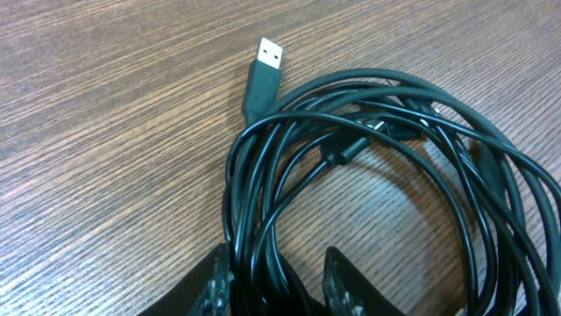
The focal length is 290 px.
Input: Looking at this photo, what's the depth of point column 395, row 125 in cm?
Output: The depth is 13.0 centimetres.
Input: Depth estimate for point column 342, row 161, please. I need it in cm.
Output: 11.9 centimetres from the camera.
Input: how far away is point column 427, row 58 from the camera in this shot
I need it in cm.
Output: 16.6 centimetres.
Input: From the camera, how far is point column 435, row 38 in cm?
Output: Its depth is about 17.5 centimetres.
